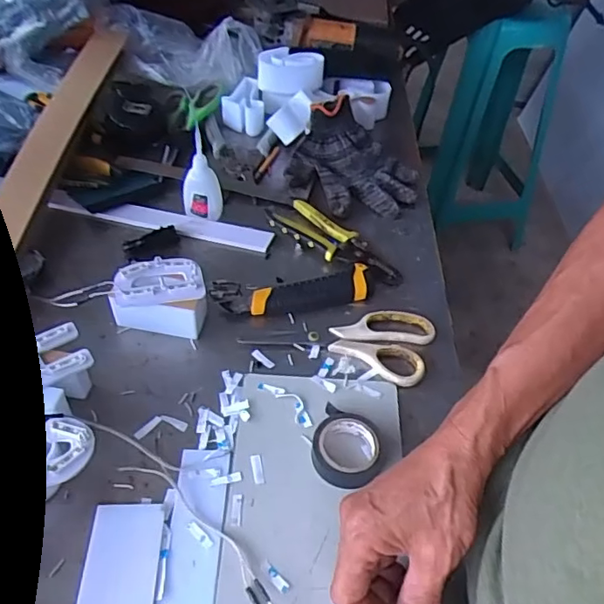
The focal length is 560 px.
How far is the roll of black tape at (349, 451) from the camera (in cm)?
45.8
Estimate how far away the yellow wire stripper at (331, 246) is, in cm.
64.3
